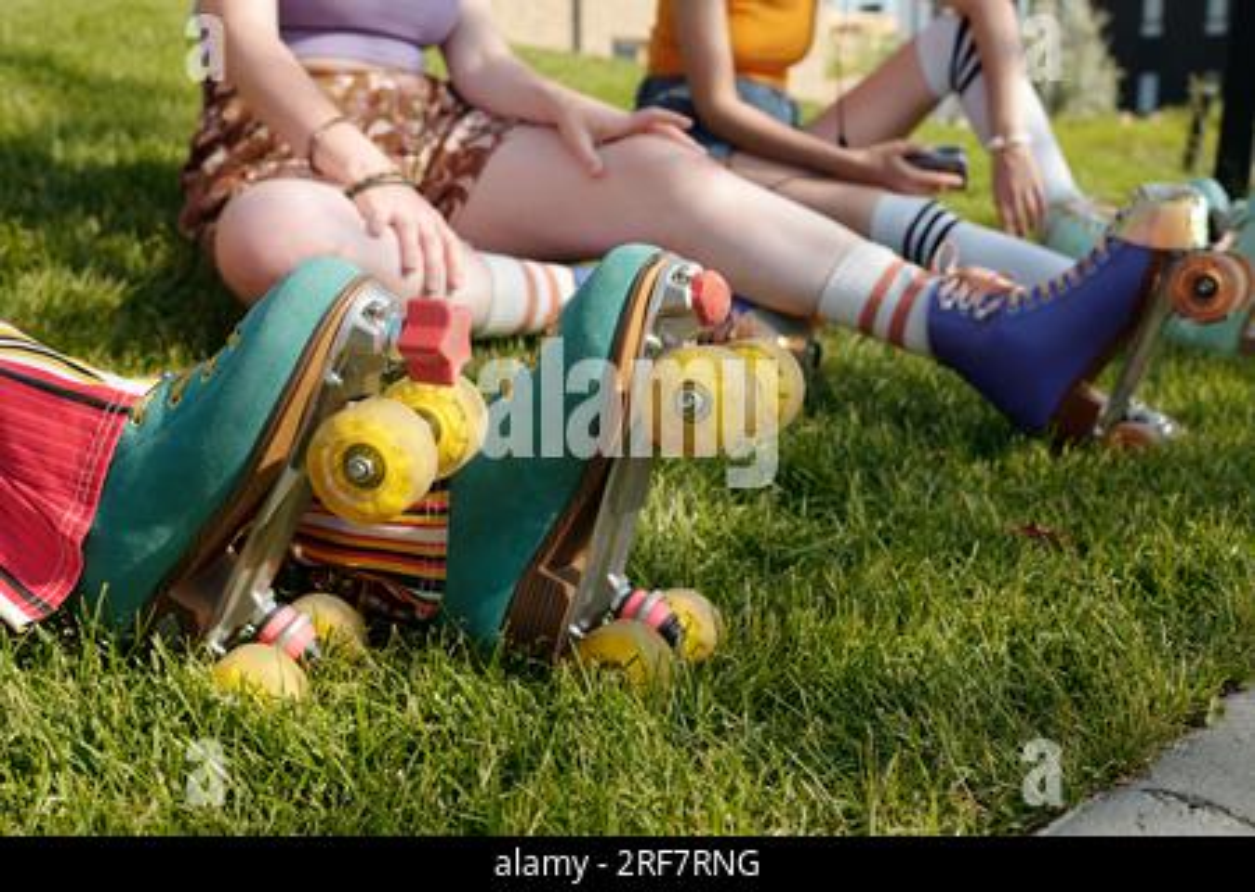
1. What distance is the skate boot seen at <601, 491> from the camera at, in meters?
It's about 1.409 meters away.
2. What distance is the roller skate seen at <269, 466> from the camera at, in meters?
It's about 1.374 meters away.
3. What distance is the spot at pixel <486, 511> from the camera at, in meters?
It's about 1.422 meters away.
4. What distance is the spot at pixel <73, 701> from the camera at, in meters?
It's about 1.380 meters away.
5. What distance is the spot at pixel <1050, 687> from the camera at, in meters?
It's about 1.428 meters away.
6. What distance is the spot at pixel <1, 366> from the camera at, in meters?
It's about 1.413 meters away.
